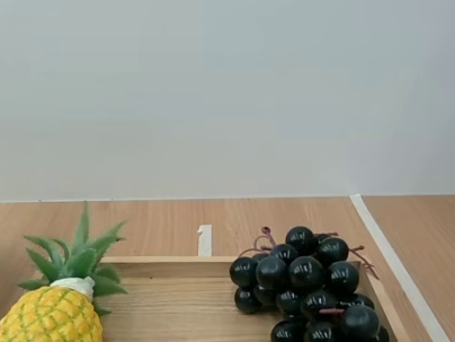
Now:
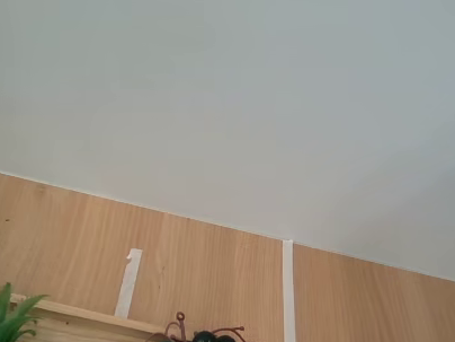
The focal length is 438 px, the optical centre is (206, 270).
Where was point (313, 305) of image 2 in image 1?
[405, 232]
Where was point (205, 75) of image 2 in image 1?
[228, 30]
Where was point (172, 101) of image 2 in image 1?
[206, 67]
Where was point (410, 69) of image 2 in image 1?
out of view
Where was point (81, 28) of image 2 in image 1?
[117, 22]
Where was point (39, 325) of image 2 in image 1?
[123, 283]
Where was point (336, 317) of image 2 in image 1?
[435, 237]
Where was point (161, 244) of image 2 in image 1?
[228, 218]
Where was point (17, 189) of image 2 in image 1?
[83, 208]
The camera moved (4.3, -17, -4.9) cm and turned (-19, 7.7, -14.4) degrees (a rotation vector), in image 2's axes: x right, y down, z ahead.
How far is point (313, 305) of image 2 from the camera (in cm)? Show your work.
Same point in image 1: (405, 232)
Lens distortion: small
Corrected for the turn = (405, 232) rotated by (19, -7.7, 14.4) degrees = (370, 130)
Shift in y = 130 − 305 = -175 px
Pixels from centre = 130 − 270 = -140 px
Depth = (focal length × move down − pixels from centre × move ahead) ÷ shift = (438 × (-17) − (-140) × (-4.9)) ÷ (-175) = (-7446 − 686) ÷ (-175) = -8132 ÷ (-175) = 46.5 cm
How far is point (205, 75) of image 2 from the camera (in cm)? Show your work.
Same point in image 1: (228, 30)
Lens distortion: small
Corrected for the turn = (228, 30) rotated by (19, -7.7, 14.4) degrees = (265, -196)
Shift in y = -196 − 75 = -271 px
Pixels from centre = -196 − 270 = -466 px
Depth = (focal length × move down − pixels from centre × move ahead) ÷ shift = (438 × (-17) − (-466) × (-4.9)) ÷ (-271) = (-7446 − 2283.4) ÷ (-271) = -9729.4 ÷ (-271) = 35.9 cm
